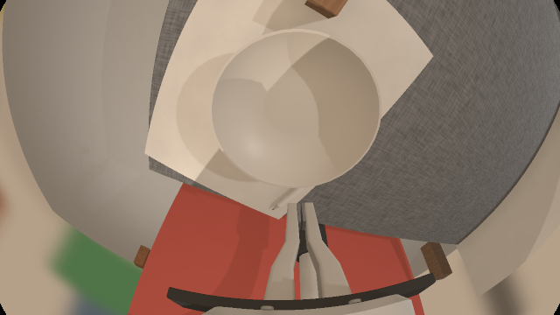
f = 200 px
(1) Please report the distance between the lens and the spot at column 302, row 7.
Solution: 17.6 centimetres
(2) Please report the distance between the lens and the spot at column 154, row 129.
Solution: 26.8 centimetres
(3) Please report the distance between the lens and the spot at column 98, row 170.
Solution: 147.1 centimetres
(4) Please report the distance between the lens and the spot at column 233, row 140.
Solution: 24.3 centimetres
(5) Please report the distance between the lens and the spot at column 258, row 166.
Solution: 26.3 centimetres
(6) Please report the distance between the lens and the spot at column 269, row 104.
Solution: 24.4 centimetres
